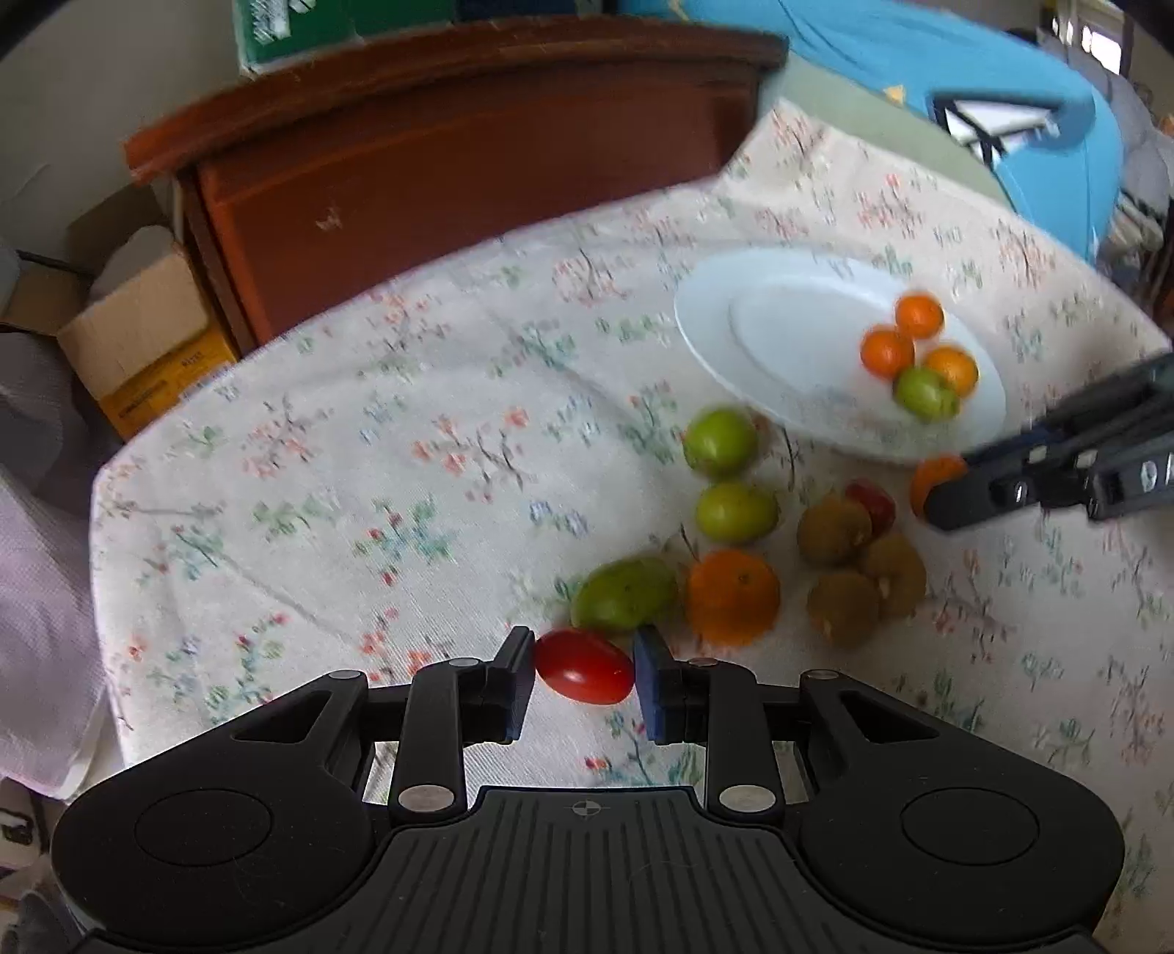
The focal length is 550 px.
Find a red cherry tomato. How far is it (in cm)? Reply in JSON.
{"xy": [577, 664], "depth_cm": 14.4}
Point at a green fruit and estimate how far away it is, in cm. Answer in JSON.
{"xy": [625, 594], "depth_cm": 17.0}
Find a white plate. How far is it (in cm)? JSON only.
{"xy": [776, 323], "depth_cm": 29.5}
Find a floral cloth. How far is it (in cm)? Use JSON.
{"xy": [409, 478], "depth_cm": 22.9}
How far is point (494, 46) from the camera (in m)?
0.22
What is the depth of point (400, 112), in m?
0.23
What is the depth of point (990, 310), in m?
0.32
